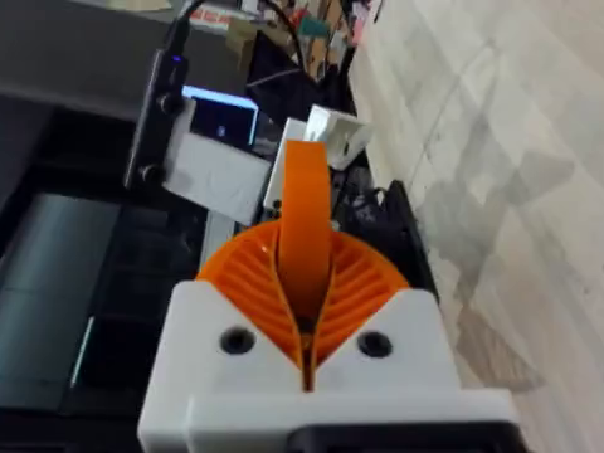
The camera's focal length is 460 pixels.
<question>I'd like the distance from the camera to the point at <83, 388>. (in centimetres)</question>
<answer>The camera is 264.0 cm from the point at <83, 388>.</answer>
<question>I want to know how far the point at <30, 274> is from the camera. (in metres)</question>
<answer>Estimated at 2.928 m.</answer>
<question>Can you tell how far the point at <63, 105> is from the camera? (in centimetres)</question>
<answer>About 326.0 cm from the camera.</answer>
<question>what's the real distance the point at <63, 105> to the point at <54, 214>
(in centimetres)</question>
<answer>79.8 cm or so.</answer>
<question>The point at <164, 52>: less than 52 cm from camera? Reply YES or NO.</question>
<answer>YES</answer>
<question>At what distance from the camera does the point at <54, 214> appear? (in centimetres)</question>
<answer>Its depth is about 315.8 cm.</answer>
